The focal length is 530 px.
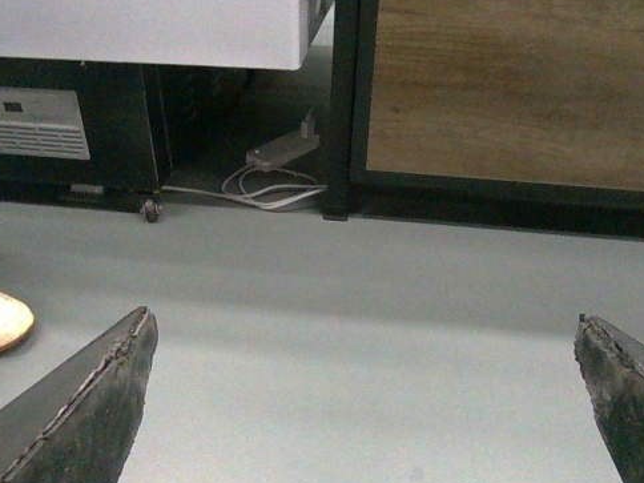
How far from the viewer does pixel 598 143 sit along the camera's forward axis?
36.90 inches

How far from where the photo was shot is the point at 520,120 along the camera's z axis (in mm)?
940

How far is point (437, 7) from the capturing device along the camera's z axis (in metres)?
0.859

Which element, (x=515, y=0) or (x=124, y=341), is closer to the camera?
(x=124, y=341)

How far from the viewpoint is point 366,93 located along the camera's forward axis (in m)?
0.934

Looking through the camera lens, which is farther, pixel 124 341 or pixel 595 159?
pixel 595 159

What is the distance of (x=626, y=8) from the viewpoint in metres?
0.826

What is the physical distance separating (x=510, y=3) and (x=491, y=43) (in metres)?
0.067

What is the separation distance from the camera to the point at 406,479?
0.637 m

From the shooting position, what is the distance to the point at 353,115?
958mm

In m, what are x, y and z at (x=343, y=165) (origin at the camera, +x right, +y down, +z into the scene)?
(0.042, -0.145, 1.009)

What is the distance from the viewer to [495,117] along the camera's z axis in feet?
3.106

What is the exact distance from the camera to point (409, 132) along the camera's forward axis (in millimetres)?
981

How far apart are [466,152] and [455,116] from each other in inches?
2.92

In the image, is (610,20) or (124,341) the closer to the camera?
(124,341)

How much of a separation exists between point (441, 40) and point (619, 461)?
0.895m

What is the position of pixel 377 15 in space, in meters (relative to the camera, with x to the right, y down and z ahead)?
(0.092, -0.379, 0.870)

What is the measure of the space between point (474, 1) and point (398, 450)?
27.29 inches

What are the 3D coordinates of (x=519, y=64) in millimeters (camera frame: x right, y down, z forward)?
(337, -302, 890)

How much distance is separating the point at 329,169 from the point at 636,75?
0.553 metres
